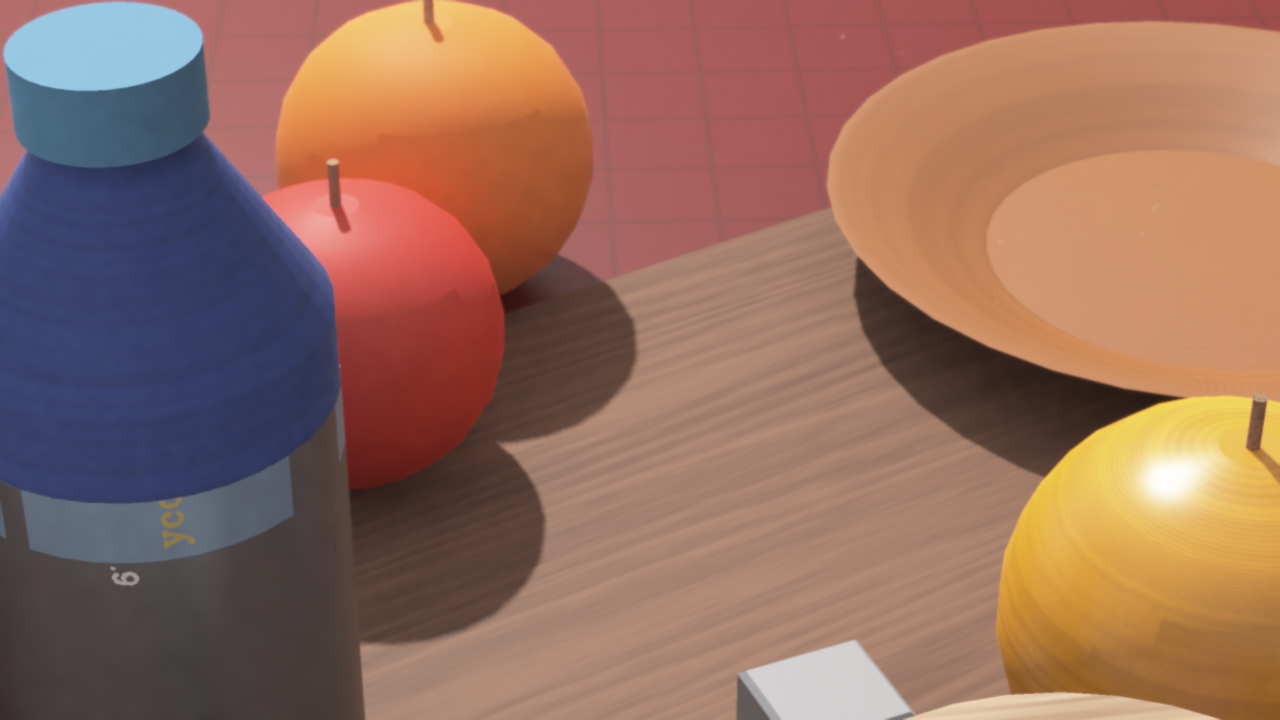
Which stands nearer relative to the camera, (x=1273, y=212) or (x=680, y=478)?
(x=680, y=478)

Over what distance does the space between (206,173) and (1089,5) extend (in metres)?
0.418

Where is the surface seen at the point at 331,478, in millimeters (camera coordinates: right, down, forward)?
(-51, 20, 449)

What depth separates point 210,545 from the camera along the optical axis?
431mm

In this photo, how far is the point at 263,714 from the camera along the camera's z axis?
45.4 cm

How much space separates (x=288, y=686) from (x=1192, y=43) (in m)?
0.362

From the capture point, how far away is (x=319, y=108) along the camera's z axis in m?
0.611

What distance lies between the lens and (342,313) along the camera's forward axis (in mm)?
545

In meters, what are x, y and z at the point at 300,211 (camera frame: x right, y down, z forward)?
(-0.070, -0.031, 0.560)

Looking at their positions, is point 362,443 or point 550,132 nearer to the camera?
point 362,443

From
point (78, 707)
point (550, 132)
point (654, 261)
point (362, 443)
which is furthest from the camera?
point (654, 261)

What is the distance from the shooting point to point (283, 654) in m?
0.451

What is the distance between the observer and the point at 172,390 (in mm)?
416

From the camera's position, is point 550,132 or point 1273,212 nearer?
point 550,132

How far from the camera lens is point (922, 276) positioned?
2.057 feet

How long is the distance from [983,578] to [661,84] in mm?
229

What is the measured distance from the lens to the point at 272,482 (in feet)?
1.420

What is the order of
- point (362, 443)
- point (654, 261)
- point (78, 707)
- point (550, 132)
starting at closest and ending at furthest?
point (78, 707), point (362, 443), point (550, 132), point (654, 261)

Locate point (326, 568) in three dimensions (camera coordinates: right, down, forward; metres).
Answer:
(-0.052, 0.035, 0.454)

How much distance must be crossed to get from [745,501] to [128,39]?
0.208m

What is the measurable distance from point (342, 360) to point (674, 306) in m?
0.122

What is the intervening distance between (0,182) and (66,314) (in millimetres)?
295

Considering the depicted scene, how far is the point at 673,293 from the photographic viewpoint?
65.1 centimetres
